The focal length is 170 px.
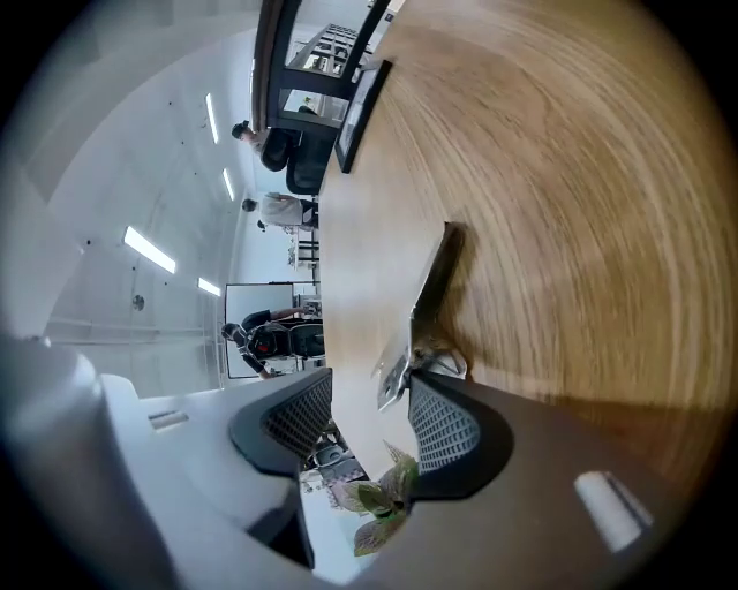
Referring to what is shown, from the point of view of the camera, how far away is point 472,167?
0.094 m

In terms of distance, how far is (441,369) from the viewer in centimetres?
9.9

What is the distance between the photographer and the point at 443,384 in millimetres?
71

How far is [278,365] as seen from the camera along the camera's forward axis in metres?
1.994

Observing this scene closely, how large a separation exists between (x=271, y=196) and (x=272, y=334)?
75.96 inches

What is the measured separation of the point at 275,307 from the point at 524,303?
243.1 cm

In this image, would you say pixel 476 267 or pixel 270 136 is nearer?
pixel 476 267

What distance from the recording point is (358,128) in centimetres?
24.3

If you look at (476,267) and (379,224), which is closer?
(476,267)

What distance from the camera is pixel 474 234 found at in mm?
99

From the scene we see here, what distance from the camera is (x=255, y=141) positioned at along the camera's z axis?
1.421 meters

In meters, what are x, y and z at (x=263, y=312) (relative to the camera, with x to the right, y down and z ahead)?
(-1.043, 0.246, 1.596)

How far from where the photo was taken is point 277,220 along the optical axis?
7.630 feet

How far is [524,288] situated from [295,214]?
2.782m

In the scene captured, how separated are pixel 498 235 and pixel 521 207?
0.020 m

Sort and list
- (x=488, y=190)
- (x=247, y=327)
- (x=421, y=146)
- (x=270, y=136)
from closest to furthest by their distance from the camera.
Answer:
(x=488, y=190), (x=421, y=146), (x=270, y=136), (x=247, y=327)

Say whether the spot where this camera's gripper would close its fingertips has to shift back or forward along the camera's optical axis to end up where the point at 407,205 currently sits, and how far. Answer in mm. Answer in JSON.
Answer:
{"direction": "forward", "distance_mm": 58}

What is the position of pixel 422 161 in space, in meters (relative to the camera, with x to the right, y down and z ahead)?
(0.052, -0.118, 0.138)

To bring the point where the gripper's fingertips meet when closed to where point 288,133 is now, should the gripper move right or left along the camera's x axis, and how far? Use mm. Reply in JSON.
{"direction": "left", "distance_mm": 349}

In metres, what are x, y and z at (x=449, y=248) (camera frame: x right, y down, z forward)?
(0.054, -0.026, 0.107)

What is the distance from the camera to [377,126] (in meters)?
0.212

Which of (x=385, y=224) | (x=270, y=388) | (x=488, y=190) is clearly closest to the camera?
(x=270, y=388)

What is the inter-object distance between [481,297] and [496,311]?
13 millimetres

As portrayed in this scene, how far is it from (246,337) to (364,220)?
1708mm

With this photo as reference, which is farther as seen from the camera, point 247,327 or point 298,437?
point 247,327

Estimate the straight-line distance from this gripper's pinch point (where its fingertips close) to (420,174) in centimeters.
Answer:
17.3

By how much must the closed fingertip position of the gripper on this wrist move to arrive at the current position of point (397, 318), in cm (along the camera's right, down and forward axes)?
(3.9, -2.0, 7.8)
